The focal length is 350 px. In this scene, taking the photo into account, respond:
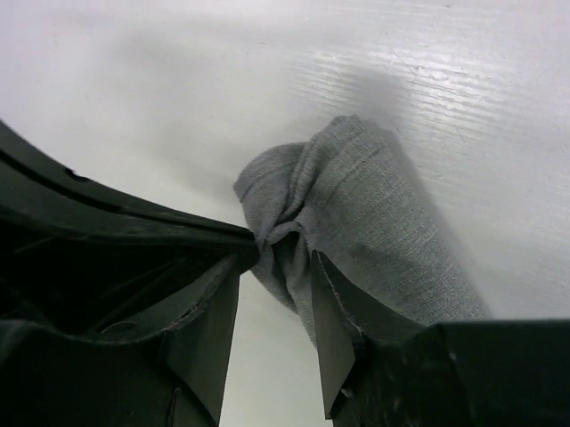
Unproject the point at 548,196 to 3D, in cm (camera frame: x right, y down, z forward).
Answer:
(10.1, -0.8, 13.5)

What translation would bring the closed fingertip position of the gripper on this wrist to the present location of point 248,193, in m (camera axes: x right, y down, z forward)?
(-0.014, -0.030, 0.022)

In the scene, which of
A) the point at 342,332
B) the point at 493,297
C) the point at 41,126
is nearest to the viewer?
the point at 342,332

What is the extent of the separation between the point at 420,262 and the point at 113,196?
12.9cm

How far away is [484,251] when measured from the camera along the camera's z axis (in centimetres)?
15.1

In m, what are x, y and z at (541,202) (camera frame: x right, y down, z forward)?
(0.100, -0.005, 0.136)

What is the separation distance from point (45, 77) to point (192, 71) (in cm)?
21.8

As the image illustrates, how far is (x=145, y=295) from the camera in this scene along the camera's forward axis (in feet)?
0.45

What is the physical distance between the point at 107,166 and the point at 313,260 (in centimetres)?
25.0

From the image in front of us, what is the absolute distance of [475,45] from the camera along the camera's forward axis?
139mm

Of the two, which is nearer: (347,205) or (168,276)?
(168,276)

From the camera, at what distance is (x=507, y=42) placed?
133mm

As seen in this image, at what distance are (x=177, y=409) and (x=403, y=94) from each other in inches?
5.86

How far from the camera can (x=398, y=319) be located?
0.08 m

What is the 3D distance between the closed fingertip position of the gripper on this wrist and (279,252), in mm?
27

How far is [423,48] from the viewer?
150mm

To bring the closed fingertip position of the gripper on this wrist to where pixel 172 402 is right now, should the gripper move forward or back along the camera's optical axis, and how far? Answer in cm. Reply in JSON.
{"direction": "back", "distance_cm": 8.3}

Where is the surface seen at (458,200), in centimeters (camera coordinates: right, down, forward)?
(7.5, -0.7, 15.3)

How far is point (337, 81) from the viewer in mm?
175

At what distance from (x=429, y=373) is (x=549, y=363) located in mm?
10

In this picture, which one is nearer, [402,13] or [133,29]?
[402,13]

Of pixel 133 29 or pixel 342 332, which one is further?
pixel 133 29

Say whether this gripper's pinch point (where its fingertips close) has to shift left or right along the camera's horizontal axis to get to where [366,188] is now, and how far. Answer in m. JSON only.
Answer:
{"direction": "right", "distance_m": 0.041}

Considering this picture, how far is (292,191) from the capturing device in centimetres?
16.9

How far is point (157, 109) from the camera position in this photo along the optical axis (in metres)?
0.26

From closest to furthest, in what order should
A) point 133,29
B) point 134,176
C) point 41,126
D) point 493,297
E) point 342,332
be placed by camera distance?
point 342,332
point 493,297
point 133,29
point 134,176
point 41,126
